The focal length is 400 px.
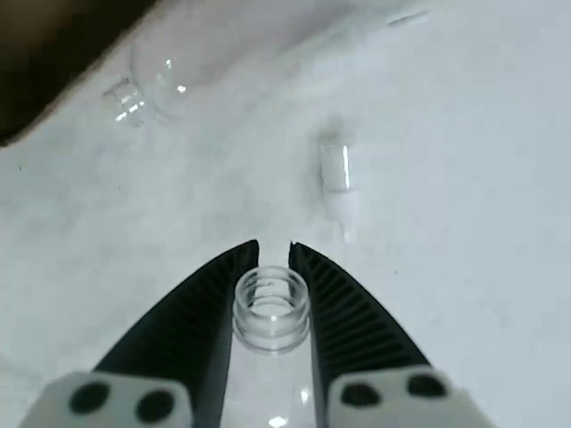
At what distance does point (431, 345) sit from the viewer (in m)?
0.29

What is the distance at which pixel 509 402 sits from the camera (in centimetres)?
34.0

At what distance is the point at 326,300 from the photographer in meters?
0.11

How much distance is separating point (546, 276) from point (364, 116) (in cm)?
19.1

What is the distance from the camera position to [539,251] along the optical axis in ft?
0.93

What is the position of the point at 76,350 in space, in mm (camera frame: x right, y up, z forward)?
(-119, -83, 237)

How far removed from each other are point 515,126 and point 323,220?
127 mm

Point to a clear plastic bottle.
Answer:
[272,307]

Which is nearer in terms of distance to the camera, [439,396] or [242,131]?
[439,396]

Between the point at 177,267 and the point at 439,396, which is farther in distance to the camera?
the point at 177,267

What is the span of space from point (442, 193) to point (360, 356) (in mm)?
183

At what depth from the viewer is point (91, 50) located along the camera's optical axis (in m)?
0.18

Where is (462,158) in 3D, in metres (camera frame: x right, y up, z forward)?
(0.108, 0.030, 0.242)

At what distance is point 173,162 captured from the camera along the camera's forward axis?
8.24 inches

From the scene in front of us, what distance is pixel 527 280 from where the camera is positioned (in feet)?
0.95

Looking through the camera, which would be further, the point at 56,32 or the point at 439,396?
the point at 56,32

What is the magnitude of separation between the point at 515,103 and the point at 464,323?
0.506 ft

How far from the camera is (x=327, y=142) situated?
221mm
